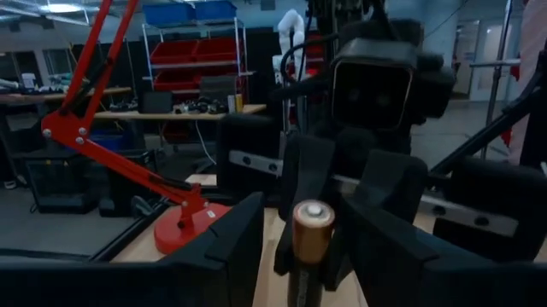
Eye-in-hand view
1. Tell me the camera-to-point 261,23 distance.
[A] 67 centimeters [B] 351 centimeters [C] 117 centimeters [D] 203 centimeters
[B]
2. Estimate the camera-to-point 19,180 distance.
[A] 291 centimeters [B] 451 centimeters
[A]
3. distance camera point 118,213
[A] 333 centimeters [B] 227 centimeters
[B]
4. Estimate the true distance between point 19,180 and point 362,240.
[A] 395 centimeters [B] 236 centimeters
[A]
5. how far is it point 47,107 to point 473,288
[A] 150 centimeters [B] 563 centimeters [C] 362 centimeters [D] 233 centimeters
[C]
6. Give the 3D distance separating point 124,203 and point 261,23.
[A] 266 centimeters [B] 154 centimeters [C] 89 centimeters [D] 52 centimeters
[A]
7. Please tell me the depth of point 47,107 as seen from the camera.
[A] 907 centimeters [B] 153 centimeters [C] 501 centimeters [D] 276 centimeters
[D]
